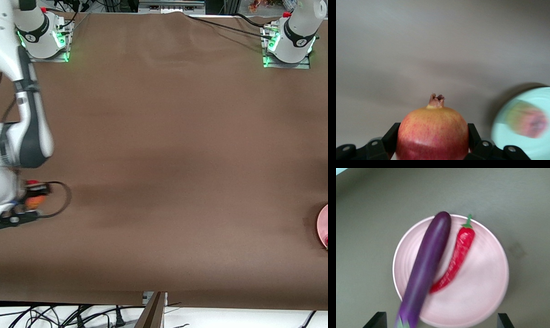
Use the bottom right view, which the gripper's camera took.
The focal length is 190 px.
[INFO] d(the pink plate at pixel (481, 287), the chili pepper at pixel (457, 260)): 6.9 cm.
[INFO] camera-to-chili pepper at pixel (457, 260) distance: 31.3 cm.
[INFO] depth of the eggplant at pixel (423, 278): 30.5 cm.
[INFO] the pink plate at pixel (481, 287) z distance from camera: 33.1 cm.
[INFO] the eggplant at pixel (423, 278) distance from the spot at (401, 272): 5.8 cm.
